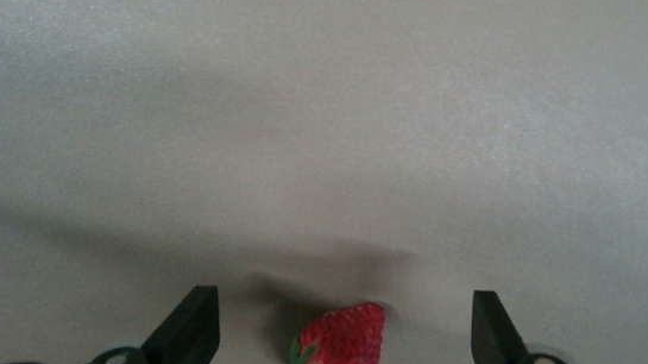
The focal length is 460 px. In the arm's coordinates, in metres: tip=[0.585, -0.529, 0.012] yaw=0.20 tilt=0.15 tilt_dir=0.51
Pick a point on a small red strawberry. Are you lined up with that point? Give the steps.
Small red strawberry: pixel (335, 356)
Where the gripper would land: (345, 317)
Offset right in the picture ~ -0.004 m
Offset up in the picture ~ -0.010 m
Picture right, in the arm's axes = (cos(yaw), sin(yaw)) = (cos(0.20), sin(0.20)) = (0.980, 0.199)
Picture up, in the arm's axes = (-sin(yaw), cos(yaw)) = (-0.199, 0.980)
Move = offset right * picture right + offset up * picture up = -0.004 * (0.980, 0.199) + (-0.010) * (-0.199, 0.980) = (-0.002, -0.011) m
Goal = tip + move = (0.585, -0.529) + (-0.002, -0.011) = (0.583, -0.540) m
Distance to move = sqrt((-0.002)**2 + (-0.011)**2) = 0.011 m
Lined up (within 0.02 m)? 0.011 < 0.02, so yes
